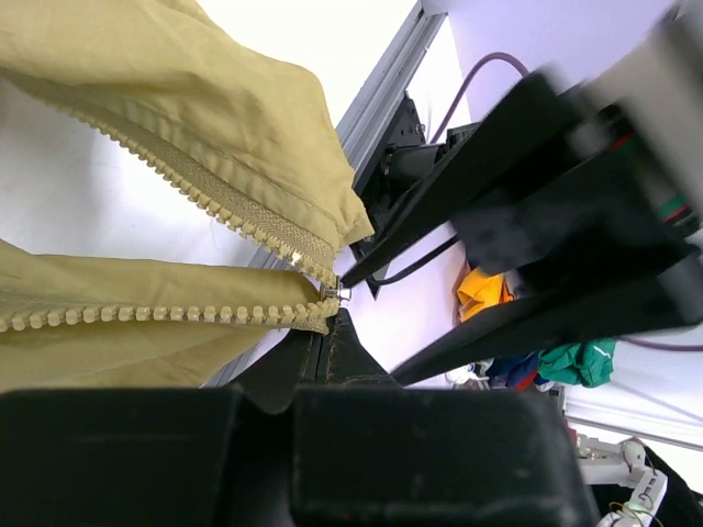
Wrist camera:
- viewer distance to pixel 647,99: 5 inches
- viewer distance to pixel 187,122: 5 inches
- measured distance pixel 647,99 to pixel 450,479: 6 inches
- pixel 616,55 z-depth: 22 inches
- 3D distance between pixel 670,238 and pixel 359,36: 14 inches
- point-to-point distance pixel 616,55–pixel 187,122: 25 inches
